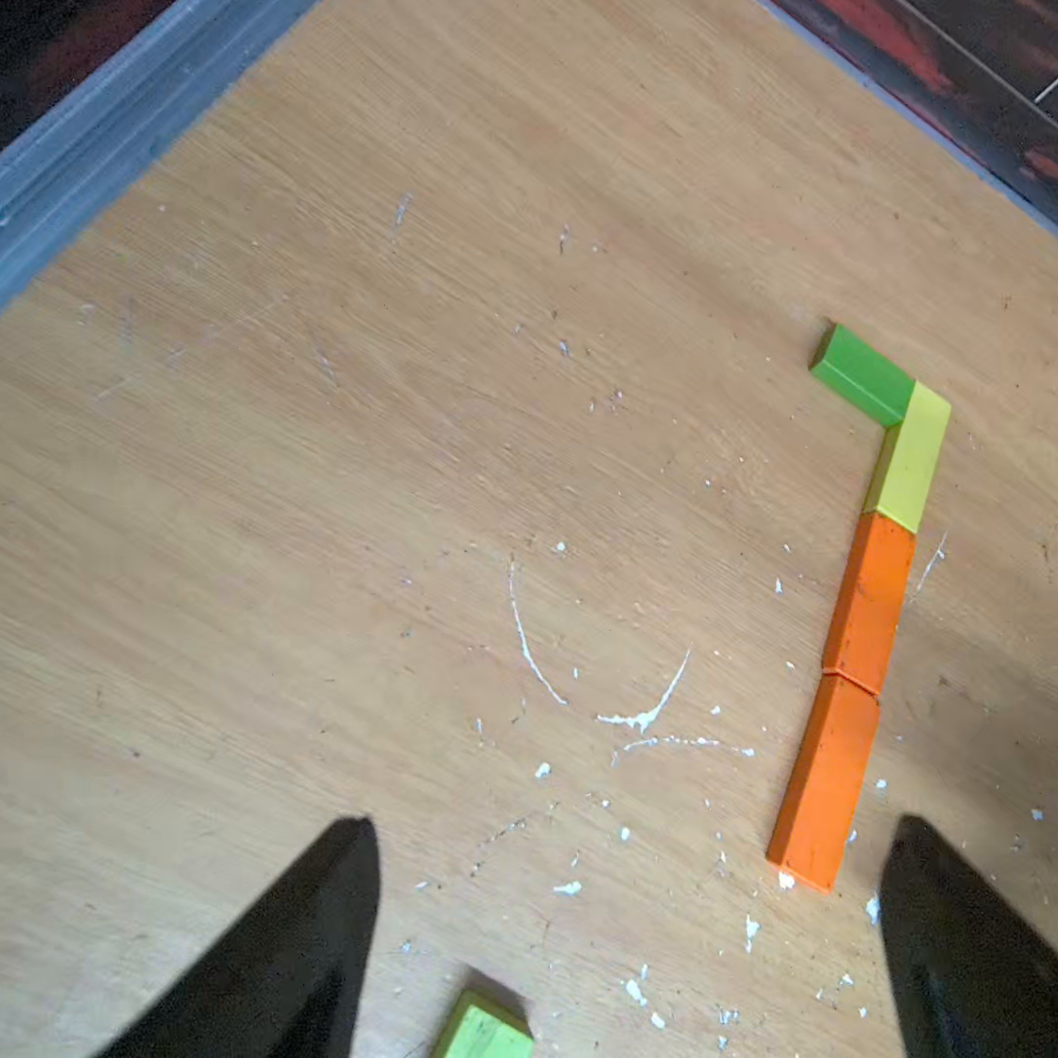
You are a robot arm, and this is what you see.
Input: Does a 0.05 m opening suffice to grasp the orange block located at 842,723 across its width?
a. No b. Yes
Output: b
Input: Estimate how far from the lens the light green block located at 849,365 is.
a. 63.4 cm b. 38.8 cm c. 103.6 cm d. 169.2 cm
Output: b
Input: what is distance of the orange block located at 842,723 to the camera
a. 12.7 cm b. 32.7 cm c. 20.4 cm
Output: b
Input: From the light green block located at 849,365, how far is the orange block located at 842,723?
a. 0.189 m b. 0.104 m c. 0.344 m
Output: a
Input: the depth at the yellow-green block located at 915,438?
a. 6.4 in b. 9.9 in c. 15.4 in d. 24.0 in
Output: c
